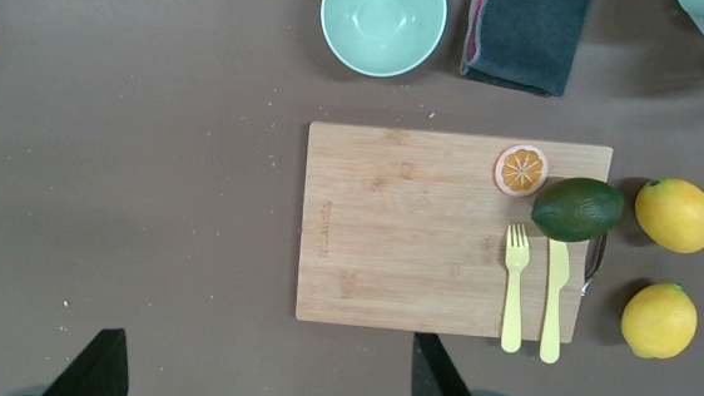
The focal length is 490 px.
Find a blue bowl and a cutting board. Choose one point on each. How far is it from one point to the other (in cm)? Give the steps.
Blue bowl: pixel (385, 5), depth: about 49.8 cm
Cutting board: pixel (407, 214), depth: about 54.4 cm
Gap across the image: about 22.2 cm
Depth gap = 54.4 - 49.8 = 4.6 cm
Total distance = sqrt(gap across the image^2 + depth gap^2) = sqrt(22.2^2 + 4.6^2) = 22.7 cm
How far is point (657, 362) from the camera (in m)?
0.581
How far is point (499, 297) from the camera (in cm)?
55.9
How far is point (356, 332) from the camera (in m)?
0.594
